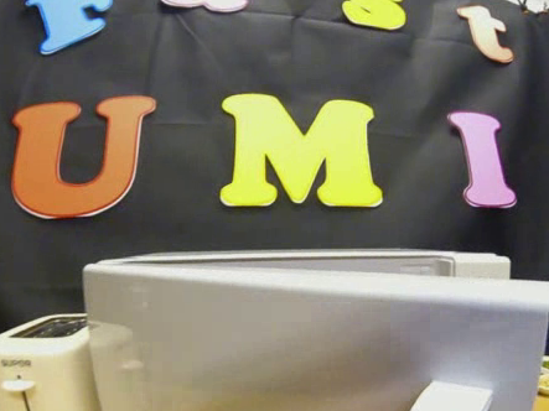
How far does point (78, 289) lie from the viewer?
68.3cm

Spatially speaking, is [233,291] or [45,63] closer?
[233,291]

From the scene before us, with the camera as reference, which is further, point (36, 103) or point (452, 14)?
point (452, 14)

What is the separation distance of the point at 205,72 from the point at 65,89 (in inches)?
12.36

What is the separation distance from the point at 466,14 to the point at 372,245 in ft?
3.017

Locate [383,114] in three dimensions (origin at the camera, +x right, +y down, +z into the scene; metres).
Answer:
(0.242, -0.248, 0.875)

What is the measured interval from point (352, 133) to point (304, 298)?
75.4cm

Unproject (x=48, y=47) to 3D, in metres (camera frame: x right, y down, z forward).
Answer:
(-0.543, -0.478, 0.787)

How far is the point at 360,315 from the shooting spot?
128 millimetres

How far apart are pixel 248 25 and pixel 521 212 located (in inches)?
33.41

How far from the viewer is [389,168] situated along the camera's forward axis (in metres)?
0.838

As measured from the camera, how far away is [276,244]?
76.3 centimetres

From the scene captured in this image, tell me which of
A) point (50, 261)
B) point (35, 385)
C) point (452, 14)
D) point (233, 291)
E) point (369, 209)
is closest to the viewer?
point (233, 291)

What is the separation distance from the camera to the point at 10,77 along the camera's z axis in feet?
2.478

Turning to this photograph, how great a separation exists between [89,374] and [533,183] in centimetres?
107.5

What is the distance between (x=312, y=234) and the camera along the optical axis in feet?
2.553

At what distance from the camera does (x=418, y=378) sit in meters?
0.111

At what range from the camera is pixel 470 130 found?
0.890 metres

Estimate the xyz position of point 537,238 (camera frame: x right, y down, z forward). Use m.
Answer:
(0.675, 0.058, 0.865)

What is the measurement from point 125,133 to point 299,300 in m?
0.729

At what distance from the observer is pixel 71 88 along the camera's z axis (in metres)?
0.772

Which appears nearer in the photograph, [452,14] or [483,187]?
[483,187]

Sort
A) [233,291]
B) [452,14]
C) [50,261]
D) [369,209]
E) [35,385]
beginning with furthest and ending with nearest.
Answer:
[452,14]
[369,209]
[50,261]
[35,385]
[233,291]
